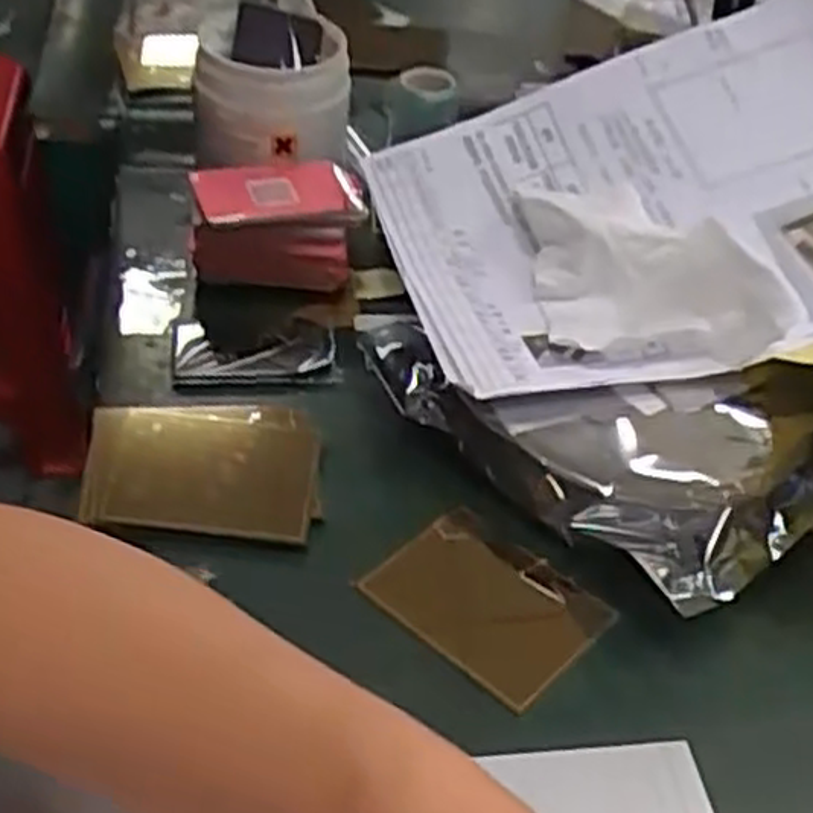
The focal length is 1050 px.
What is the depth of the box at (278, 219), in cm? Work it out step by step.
Edge pixels: (195, 215), (367, 215)
Physical size ~ 10.4 cm
Size in pixels = 367 - 195 = 172 px
Depth = focal length * physical size / size in pixels = 1050 * 10.4 / 172 = 63.5 cm
